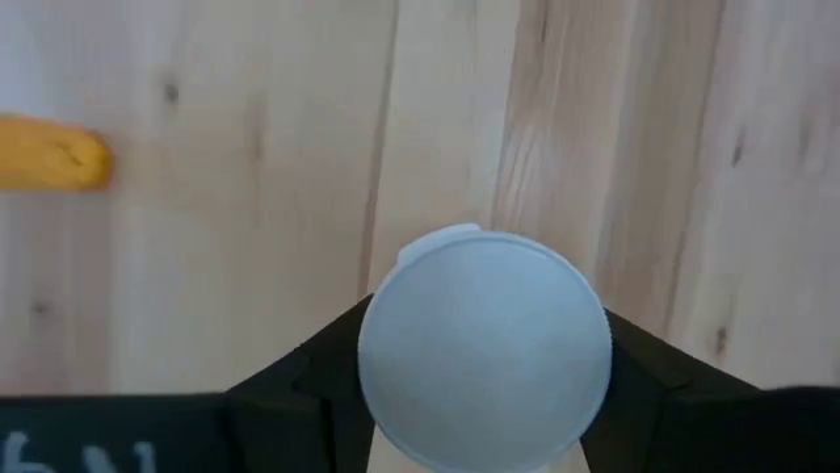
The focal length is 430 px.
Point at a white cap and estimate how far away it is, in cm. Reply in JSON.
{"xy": [486, 343], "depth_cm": 7.3}
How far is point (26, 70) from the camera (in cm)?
14.9
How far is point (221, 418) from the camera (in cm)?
3.8
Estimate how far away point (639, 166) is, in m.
0.17
